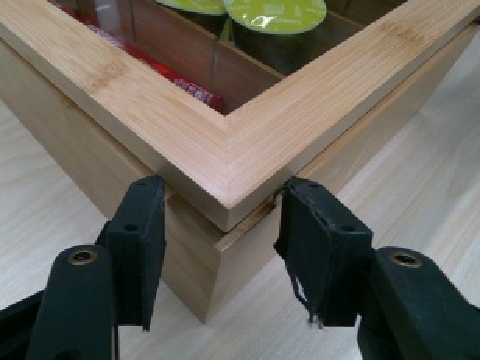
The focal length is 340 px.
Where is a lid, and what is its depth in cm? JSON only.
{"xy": [279, 17], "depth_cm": 17.1}
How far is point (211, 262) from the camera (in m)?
0.095
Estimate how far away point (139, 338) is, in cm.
15.1
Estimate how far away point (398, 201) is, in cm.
20.3
